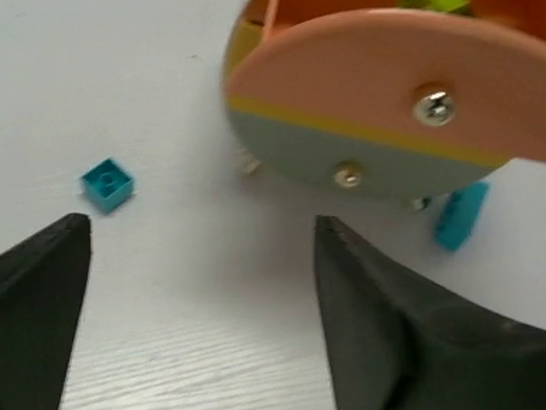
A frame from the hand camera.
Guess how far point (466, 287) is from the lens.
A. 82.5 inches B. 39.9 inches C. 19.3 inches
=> C. 19.3 inches
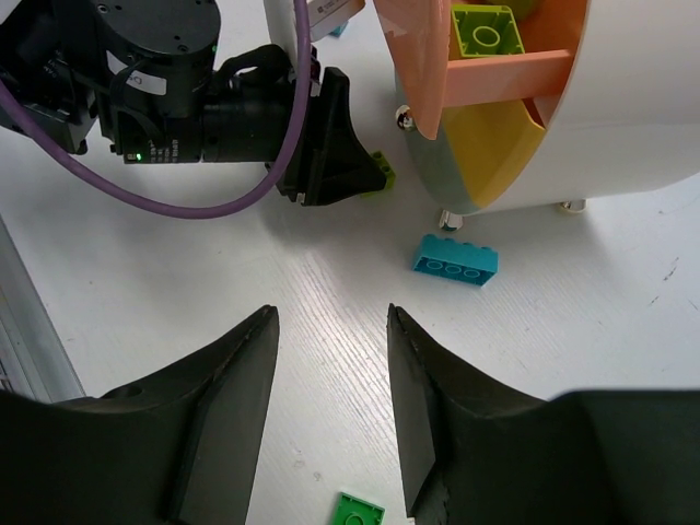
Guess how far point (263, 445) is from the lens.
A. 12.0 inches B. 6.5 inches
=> A. 12.0 inches
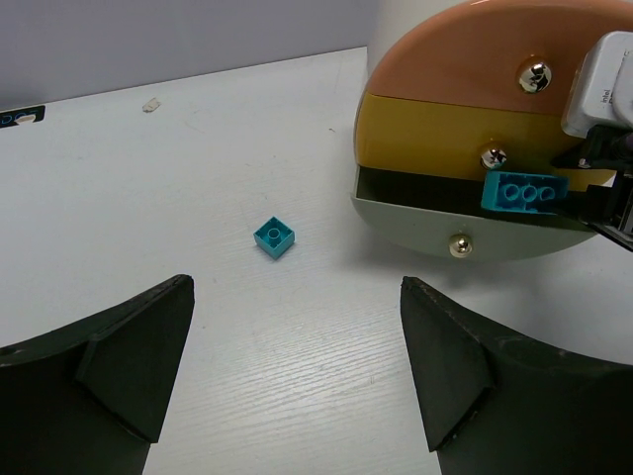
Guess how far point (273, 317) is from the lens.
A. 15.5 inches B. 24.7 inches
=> A. 15.5 inches
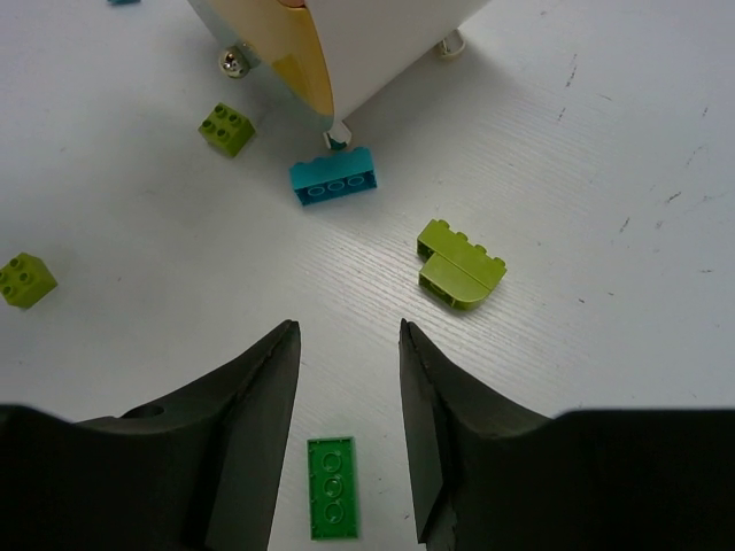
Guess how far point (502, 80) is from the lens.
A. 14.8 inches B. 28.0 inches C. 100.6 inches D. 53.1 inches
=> A. 14.8 inches
